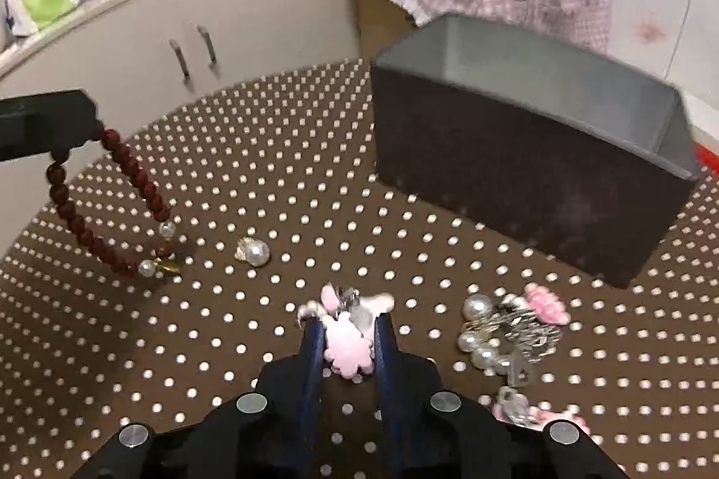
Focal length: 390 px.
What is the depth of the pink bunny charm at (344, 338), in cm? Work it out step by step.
Physical size ≈ 2.2 cm
Opposite edges: (341, 313), (351, 378)
Size in the image = sqrt((351 - 341)^2 + (378 - 313)^2) = 66 px
Distance from the camera = focal length * physical size / size in the image = 390 * 2.2 / 66 = 13.0 cm
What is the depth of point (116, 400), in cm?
13.2
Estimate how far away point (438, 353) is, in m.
0.138
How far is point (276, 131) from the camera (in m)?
0.243
